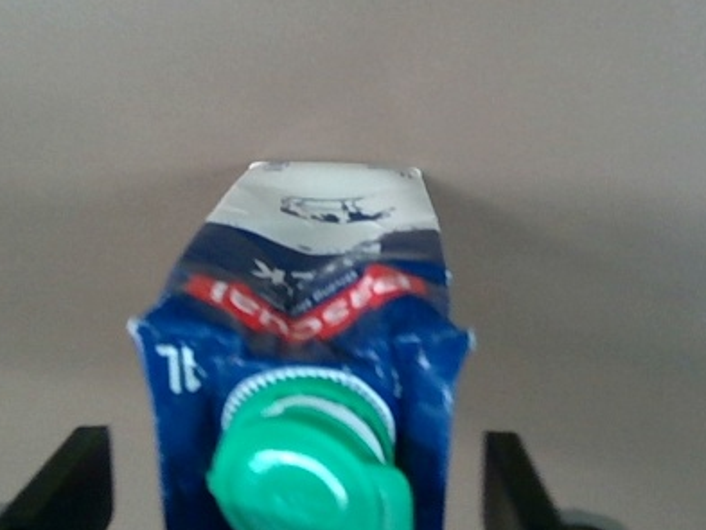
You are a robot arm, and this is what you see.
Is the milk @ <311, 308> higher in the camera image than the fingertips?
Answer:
yes
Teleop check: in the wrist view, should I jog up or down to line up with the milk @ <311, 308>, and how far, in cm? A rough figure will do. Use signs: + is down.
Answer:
-4
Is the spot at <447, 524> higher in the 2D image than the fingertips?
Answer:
no
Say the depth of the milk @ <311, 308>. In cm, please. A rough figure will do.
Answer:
15
